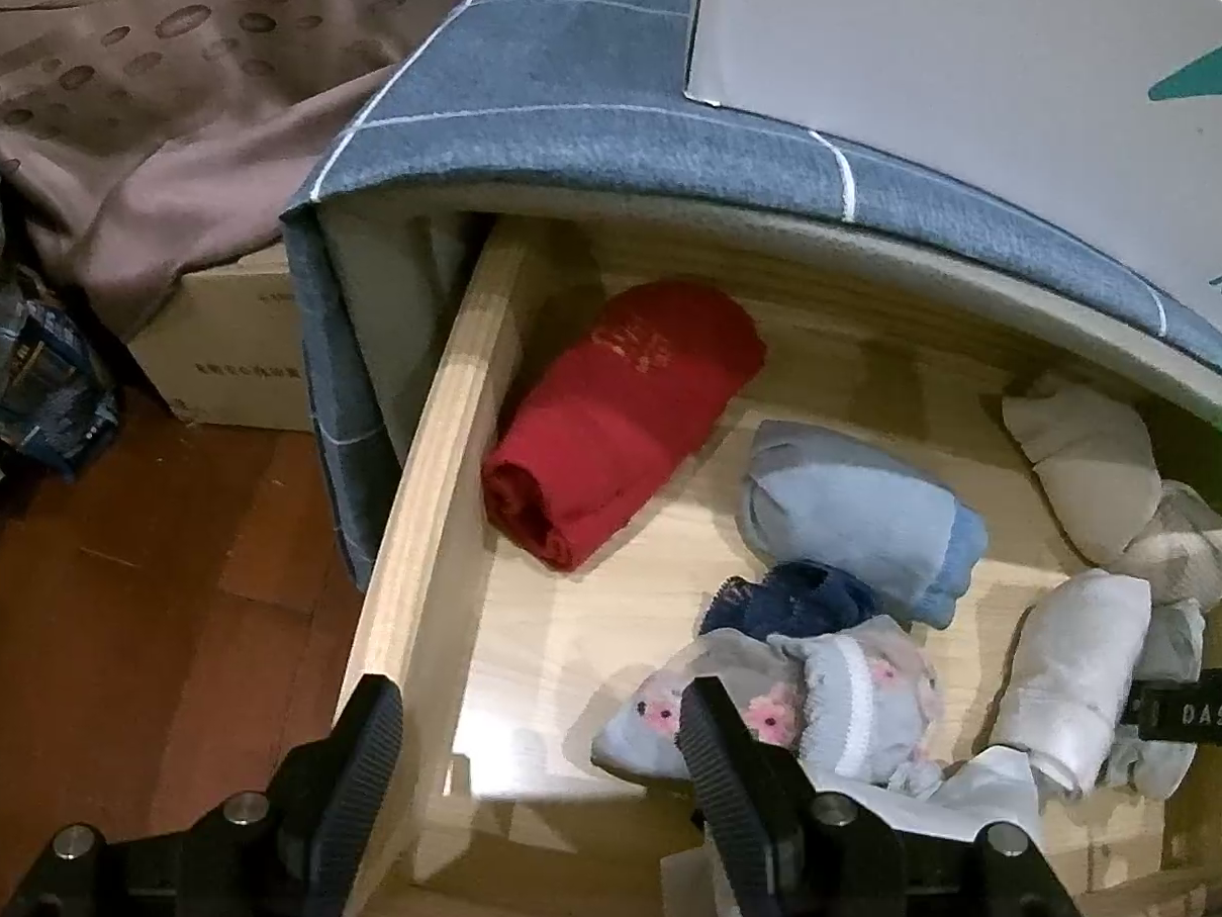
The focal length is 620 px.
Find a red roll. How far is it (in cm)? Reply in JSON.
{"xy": [632, 417], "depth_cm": 20.8}
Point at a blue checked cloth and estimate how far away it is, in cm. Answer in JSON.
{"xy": [551, 83], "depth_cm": 14.9}
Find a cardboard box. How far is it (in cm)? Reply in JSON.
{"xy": [225, 349], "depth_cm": 51.8}
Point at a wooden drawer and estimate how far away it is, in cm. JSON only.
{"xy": [438, 471], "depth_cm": 16.9}
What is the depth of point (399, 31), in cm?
38.9
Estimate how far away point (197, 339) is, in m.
0.507
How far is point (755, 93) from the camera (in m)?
0.139
